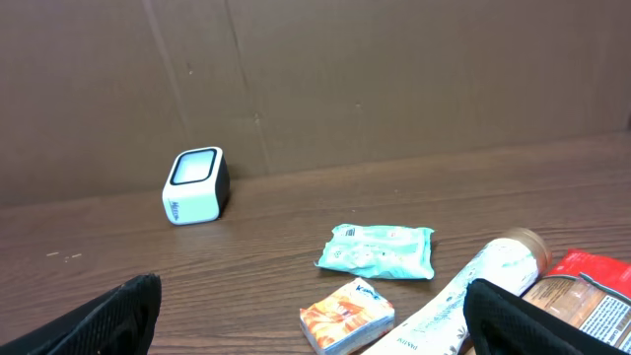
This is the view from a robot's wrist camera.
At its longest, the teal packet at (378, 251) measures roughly 0.119 m.
